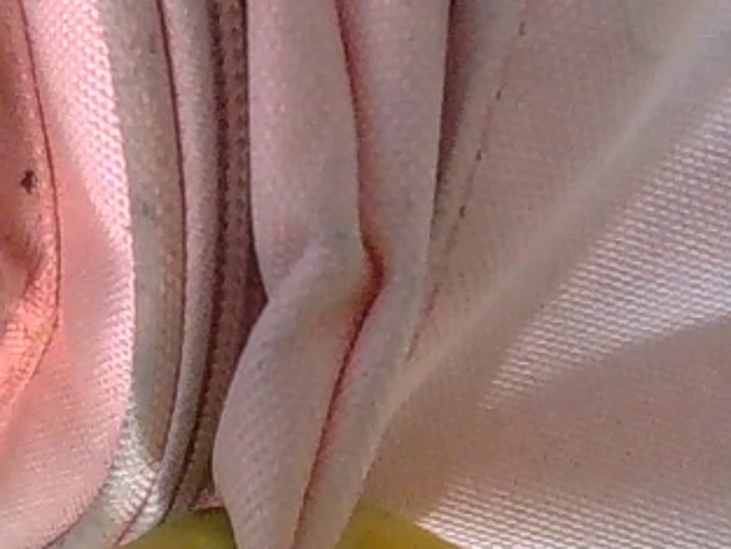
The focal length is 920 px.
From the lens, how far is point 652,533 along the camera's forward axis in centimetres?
10.7

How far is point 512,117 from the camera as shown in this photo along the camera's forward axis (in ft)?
0.311

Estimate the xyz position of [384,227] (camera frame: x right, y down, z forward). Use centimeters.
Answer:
(0.2, -0.4, 8.5)

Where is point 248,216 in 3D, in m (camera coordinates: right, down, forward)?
(-0.011, -0.005, 0.084)

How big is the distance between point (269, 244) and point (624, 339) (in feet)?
0.148

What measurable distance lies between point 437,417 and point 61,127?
0.051m

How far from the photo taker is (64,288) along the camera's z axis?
90 mm

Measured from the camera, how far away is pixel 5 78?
84mm

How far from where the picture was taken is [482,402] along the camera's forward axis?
10.4 centimetres

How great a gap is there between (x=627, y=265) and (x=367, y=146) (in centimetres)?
3.5

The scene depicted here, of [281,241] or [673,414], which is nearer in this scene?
[281,241]

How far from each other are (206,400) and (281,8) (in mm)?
38

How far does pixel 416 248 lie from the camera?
8.6 centimetres

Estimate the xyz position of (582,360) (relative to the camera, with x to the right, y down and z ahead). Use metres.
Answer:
(0.024, 0.009, 0.105)

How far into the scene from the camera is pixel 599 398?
10.6 centimetres

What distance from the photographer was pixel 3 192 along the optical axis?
8.8cm

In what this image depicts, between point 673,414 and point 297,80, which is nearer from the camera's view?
point 297,80

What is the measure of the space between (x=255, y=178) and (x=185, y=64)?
1.2cm

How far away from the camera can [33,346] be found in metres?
0.094

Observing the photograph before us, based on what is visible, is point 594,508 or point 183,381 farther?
point 594,508
